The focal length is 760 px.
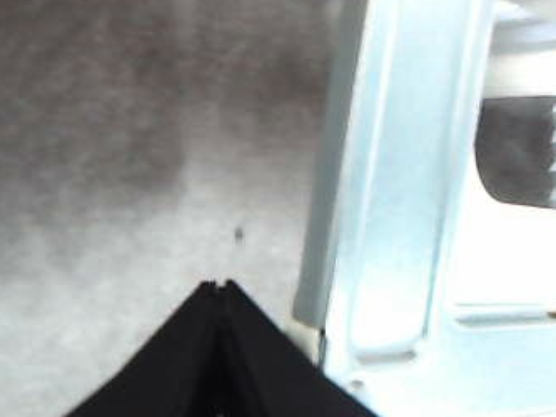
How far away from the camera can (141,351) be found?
0.339 ft

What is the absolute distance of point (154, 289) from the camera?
0.164 metres

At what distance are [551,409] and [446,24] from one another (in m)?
0.075

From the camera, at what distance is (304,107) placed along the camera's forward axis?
0.585 ft

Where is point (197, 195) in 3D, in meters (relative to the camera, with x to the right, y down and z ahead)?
(-0.017, -0.003, 0.165)

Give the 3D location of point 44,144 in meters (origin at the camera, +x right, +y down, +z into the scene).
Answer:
(-0.044, -0.012, 0.138)

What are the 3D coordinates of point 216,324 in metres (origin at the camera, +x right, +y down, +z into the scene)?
(-0.009, 0.017, 0.113)

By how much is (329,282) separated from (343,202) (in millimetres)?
12

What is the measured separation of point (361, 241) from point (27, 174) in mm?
64

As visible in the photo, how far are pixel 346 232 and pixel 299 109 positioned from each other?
2.76 inches

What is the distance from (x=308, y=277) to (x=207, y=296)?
0.018 m

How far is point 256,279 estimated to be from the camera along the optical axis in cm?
18.2

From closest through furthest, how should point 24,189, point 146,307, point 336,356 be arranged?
point 336,356 → point 24,189 → point 146,307

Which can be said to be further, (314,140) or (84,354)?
(314,140)

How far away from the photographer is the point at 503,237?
164 mm

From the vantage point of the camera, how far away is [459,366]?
131mm

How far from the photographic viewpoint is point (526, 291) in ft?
0.543

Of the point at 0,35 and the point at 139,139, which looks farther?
the point at 139,139

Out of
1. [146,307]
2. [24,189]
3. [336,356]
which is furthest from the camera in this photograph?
[146,307]

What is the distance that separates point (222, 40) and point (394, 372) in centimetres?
7.7

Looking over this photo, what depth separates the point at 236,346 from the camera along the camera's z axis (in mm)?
106

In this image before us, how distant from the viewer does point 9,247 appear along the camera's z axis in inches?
5.48

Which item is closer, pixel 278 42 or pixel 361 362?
pixel 361 362
